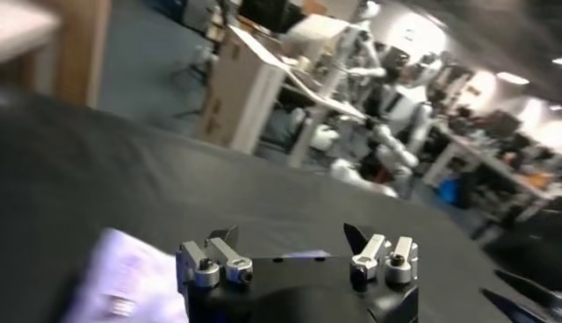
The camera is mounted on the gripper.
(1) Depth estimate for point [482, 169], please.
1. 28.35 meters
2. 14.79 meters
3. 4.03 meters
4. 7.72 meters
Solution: 3
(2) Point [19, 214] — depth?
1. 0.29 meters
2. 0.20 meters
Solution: 1
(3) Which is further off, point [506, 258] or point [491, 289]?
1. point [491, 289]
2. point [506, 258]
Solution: 2
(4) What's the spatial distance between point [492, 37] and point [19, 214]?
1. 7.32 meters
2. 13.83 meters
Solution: 1
